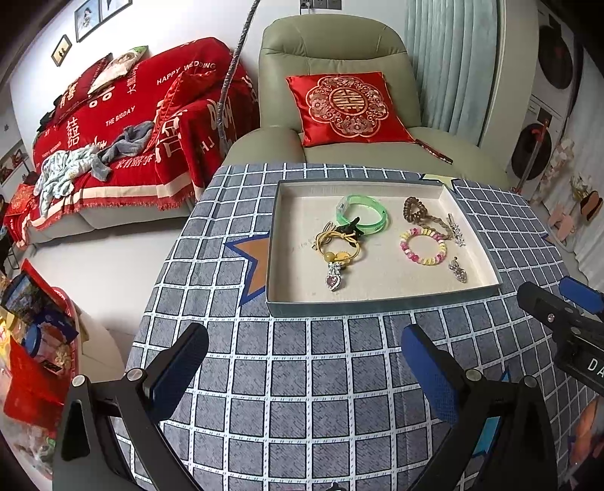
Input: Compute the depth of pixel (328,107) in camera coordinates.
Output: 27.9 in
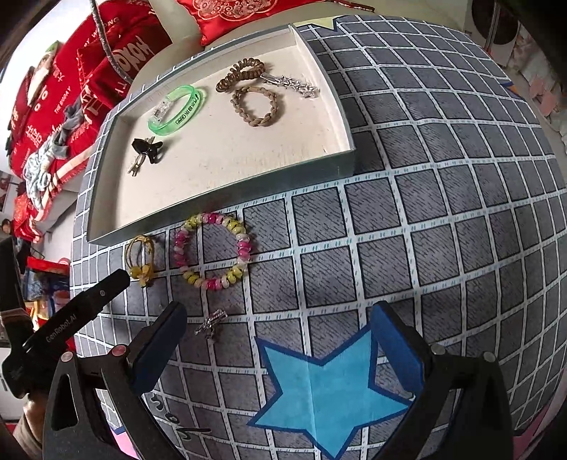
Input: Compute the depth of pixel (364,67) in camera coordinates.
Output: 6.3 in
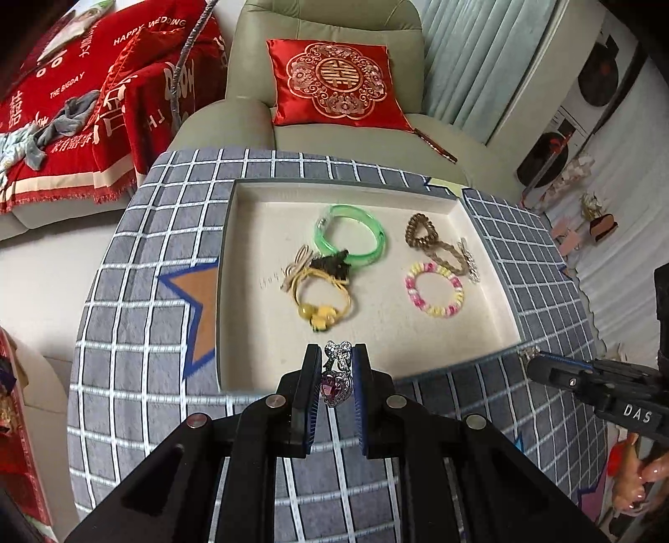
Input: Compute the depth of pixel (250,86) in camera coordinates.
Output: 25.7 in
